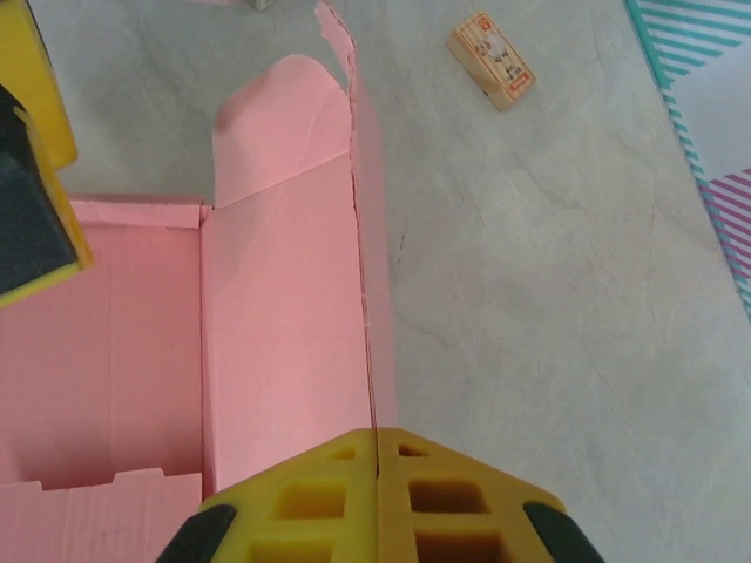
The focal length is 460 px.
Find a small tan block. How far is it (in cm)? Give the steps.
Position in the image: (481, 47)
Opposite edges: (462, 24), (520, 97)
Apparent span = √((520 − 462)² + (97 − 24)²) = 93 px
Physical span ≈ 5.9 cm
Distance from the camera = focal length × physical span ÷ apparent span = 460 × 5.9 ÷ 93 = 29.2 cm
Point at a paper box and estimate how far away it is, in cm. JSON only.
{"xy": [220, 345], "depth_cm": 22.5}
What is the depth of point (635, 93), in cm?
35.4
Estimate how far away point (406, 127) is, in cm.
28.8
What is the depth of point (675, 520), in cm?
31.9
